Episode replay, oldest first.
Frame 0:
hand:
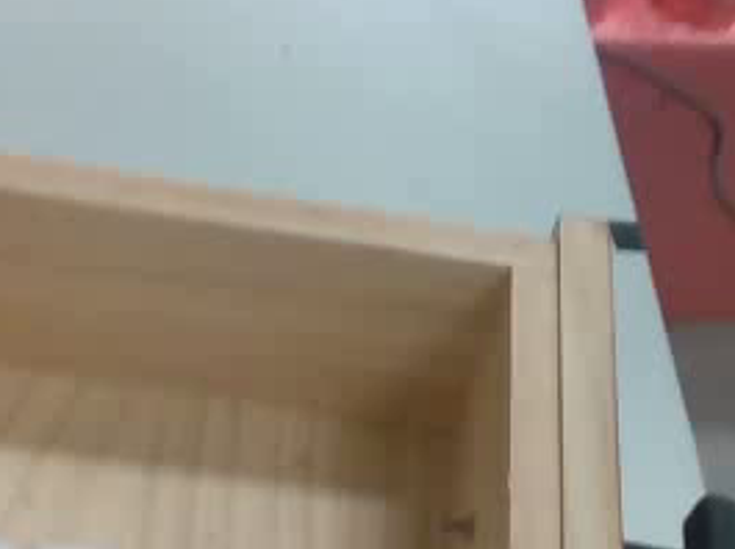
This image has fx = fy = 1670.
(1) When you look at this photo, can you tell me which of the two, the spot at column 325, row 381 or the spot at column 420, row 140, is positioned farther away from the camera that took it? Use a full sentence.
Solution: Out of the spot at column 325, row 381 and the spot at column 420, row 140, the one further from the camera is the spot at column 420, row 140.
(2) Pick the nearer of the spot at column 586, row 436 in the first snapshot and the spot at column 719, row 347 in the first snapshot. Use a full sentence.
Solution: In the comparison between the spot at column 586, row 436 in the first snapshot and the spot at column 719, row 347 in the first snapshot, the closer to the camera is the spot at column 586, row 436 in the first snapshot.
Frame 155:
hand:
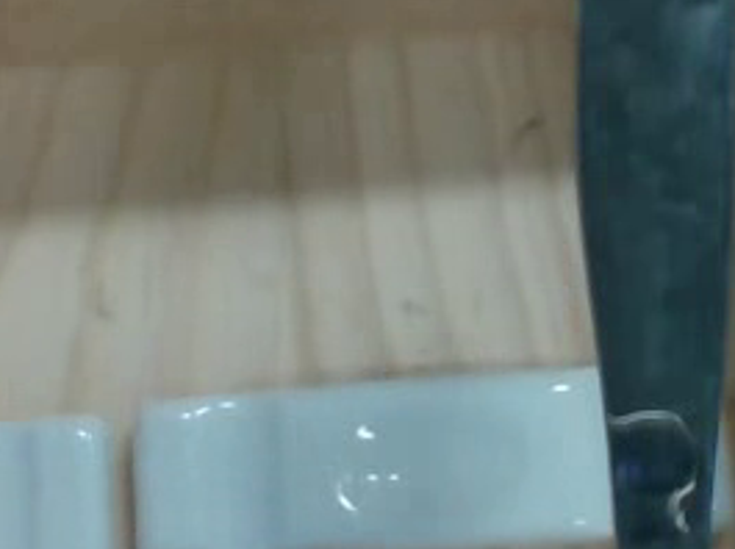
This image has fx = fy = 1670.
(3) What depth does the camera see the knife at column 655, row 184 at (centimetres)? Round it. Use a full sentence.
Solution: The knife at column 655, row 184 has a depth from the camera of 17 cm.
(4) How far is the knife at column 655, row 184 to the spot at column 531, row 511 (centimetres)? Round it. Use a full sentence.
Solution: The actual distance between the knife at column 655, row 184 and the spot at column 531, row 511 is close to 15 cm.
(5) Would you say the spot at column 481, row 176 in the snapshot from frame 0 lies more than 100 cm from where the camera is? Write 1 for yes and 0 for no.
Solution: 0
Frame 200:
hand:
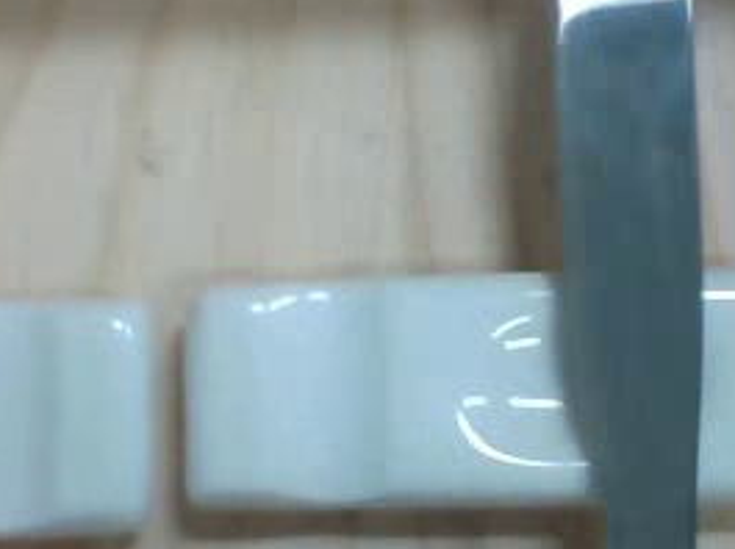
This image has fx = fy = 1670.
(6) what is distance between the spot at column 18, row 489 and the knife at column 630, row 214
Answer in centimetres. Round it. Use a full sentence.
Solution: As the crow flies, the spot at column 18, row 489 to the knife at column 630, row 214 is 10 cm.
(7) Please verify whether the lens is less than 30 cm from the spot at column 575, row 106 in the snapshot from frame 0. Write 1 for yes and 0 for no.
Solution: 0
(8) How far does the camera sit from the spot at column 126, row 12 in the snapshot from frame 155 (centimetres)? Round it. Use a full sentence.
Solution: Along the camera's viewing axis, the spot at column 126, row 12 in the snapshot from frame 155 is 34 cm out.
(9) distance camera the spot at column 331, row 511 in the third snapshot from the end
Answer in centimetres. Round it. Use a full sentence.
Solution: The camera is separated from the spot at column 331, row 511 in the third snapshot from the end by 56 cm.
